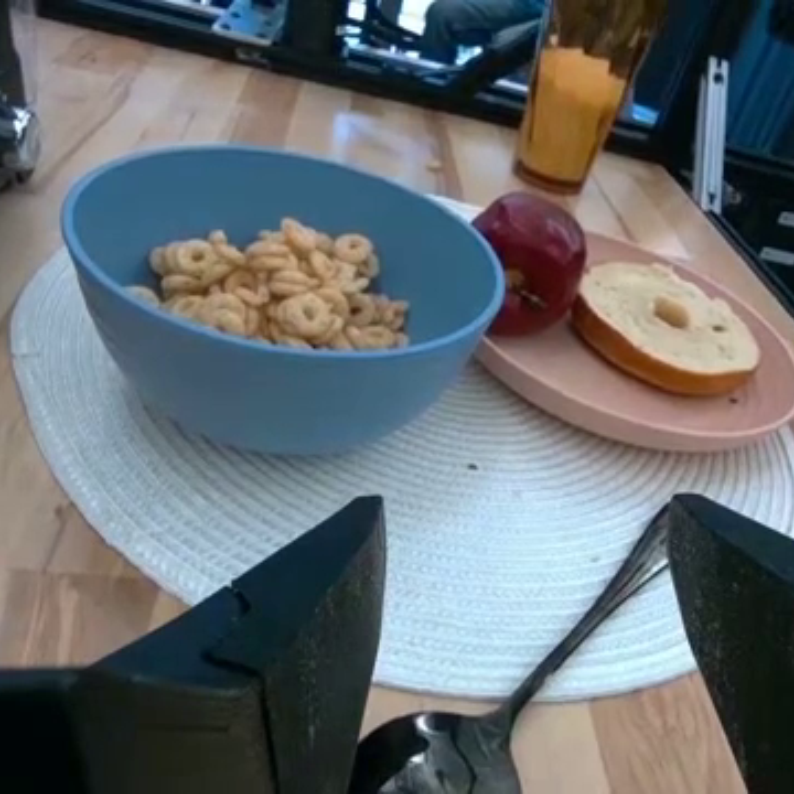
How long is a straight line from the fingertips to the blue bowl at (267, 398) (millimetres)? Answer in JSON.
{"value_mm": 129}
Q: how far are the fingertips from the metal spoon (millimetres)? Answer in JSON.
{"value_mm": 100}
how far ahead along the gripper direction is the red fruit
[millimetres] Answer in JSON.
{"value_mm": 245}
From the end effector's own viewpoint, up or down to point at the red fruit? Answer in JSON.
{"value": "up"}
